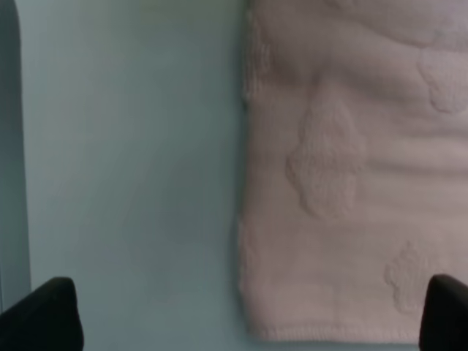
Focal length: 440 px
which way to nudge the arm for the towel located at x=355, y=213, left or right
=> Right.
How far does the hand need to go straight ahead to be even with the towel? No need to be exact.
=> 0.07 m.
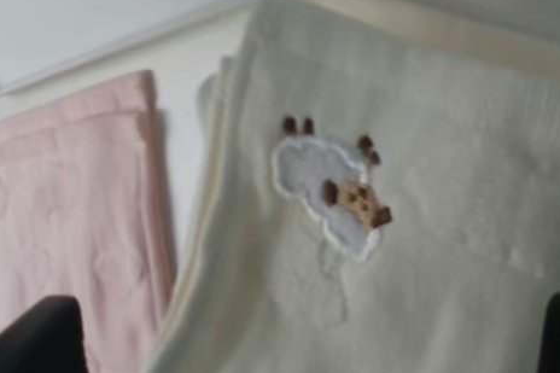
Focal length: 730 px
which way to nudge the arm for the pink towel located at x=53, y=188, left or right
=> Left.
How far does the hand need to go straight ahead to be even with the pink towel? No need to be exact.
=> 0.26 m.
